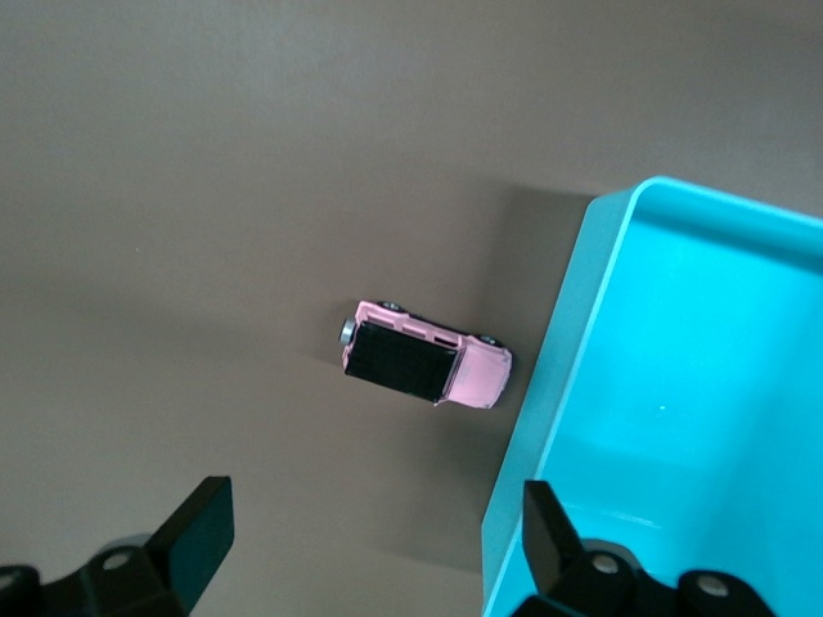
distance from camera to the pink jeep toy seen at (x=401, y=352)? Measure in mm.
The camera is 341 mm from the pink jeep toy seen at (x=401, y=352).
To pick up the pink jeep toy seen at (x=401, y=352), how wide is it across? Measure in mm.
roughly 52 mm
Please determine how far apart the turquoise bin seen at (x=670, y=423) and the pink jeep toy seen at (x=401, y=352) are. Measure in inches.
It's about 9.1 in.
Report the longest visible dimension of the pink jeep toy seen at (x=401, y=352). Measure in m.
around 0.124 m
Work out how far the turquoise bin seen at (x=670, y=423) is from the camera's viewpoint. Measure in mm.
The camera is 397 mm from the turquoise bin seen at (x=670, y=423).
